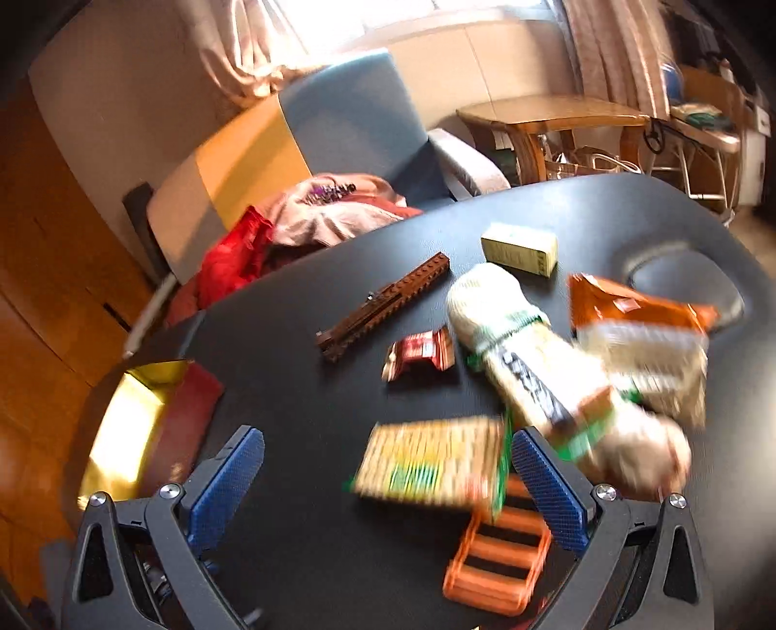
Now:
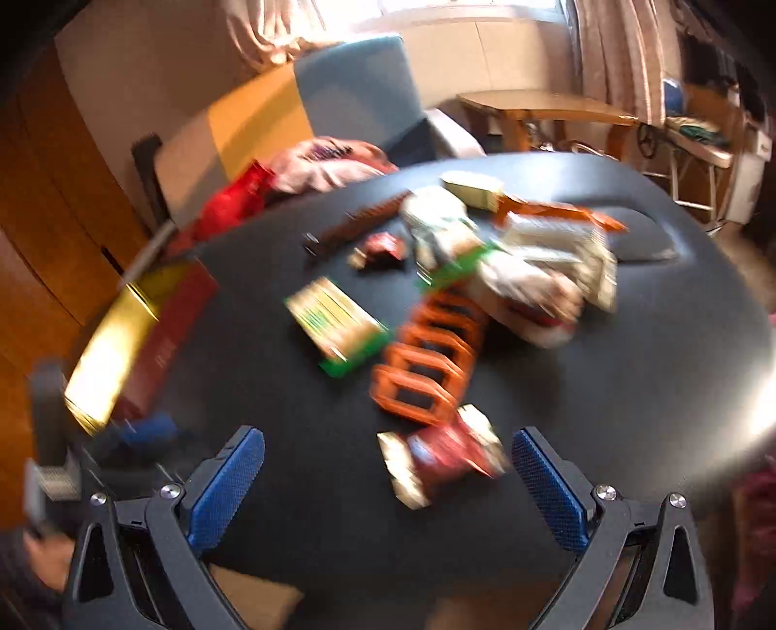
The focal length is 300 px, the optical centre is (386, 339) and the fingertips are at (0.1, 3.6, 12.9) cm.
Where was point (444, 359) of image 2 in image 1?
[527, 552]
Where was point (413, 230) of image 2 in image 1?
[475, 340]
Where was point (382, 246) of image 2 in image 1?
[420, 352]
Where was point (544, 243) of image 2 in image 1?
[642, 361]
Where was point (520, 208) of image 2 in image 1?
[605, 301]
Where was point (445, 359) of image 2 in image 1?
[528, 551]
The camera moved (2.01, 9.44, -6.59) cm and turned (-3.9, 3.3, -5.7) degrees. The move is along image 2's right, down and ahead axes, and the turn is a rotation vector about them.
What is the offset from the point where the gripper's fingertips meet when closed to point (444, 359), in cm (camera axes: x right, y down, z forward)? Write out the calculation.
In image 1: (527, 552)
Lens distortion: too large to triangulate
Depth by eye ≈ 19.9 cm
Right of the camera = (x - centre x) · depth / focal length = (444 - 386) · 19.9 / 300 = 3.8 cm
Down from the camera = (y - centre y) · depth / focal length = (359 - 339) · 19.9 / 300 = 1.3 cm
Offset = (right, down, depth) - fingertips = (3.8, 1.3, 19.9) - (0.1, 3.6, 12.9) = (3.7, -2.3, 7.0) cm
Would the fingertips close on that exact spot? no
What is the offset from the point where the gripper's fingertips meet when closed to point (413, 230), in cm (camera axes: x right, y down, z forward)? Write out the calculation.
In image 1: (475, 340)
Lens distortion: small
Corrected for the turn = (475, 340) rotated by (3.9, -3.3, 5.7) degrees = (457, 328)
Shift in y = 328 - 230 = 98 px
Pixels from centre = 328 - 339 = -11 px
Depth = (focal length · move down - pixels from centre · move ahead) / shift = (300 · 9.44 - (-11) · (-6.59)) / 98 = (2832 - 72.49) / 98 = 2759.51 / 98 = 28.2 cm
Right of the camera ≈ 2.7 cm
Down from the camera ≈ -10.8 cm
Offset = (right, down, depth) - fingertips = (2.7, -10.8, 28.2) - (0.1, 3.6, 12.9) = (2.6, -14.4, 15.3) cm
Would the fingertips close on that exact spot? no
